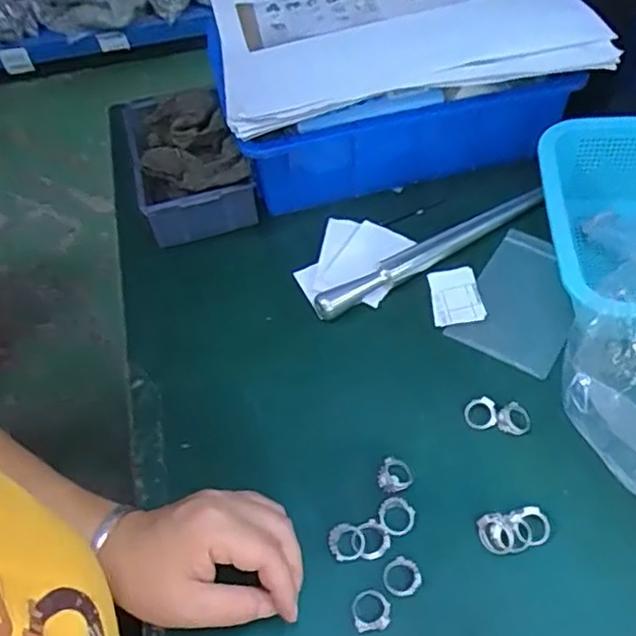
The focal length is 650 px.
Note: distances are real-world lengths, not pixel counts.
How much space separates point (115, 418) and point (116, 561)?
1171 mm

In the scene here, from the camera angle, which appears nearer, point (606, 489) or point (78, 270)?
point (606, 489)

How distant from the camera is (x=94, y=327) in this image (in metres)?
1.544

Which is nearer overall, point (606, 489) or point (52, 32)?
point (606, 489)

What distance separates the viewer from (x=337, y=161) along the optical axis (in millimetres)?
547

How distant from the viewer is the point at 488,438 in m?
0.440

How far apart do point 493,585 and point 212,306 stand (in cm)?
29.8

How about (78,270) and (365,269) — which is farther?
(78,270)

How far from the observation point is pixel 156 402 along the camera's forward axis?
0.478m

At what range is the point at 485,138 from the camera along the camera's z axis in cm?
55.6

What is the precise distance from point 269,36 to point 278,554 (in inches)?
18.28

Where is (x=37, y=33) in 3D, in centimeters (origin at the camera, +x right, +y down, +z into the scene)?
(-108.8, -110.4, 250.1)

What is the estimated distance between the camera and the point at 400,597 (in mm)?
384

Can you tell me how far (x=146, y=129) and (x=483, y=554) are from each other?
469 millimetres

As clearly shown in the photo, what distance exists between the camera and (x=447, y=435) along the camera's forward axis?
0.445 meters

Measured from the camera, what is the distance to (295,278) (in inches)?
20.84

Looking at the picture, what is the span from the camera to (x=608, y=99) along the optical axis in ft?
2.042

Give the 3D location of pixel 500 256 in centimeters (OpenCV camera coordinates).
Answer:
(15.1, -5.1, 53.2)

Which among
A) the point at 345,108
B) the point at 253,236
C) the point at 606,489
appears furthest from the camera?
the point at 253,236

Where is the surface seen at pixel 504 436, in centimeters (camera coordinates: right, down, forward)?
(12.7, 8.1, 43.9)

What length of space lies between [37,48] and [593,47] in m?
2.512

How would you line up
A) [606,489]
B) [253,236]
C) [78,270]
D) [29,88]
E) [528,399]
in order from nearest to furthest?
[606,489]
[528,399]
[253,236]
[78,270]
[29,88]

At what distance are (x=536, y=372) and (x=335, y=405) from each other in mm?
145
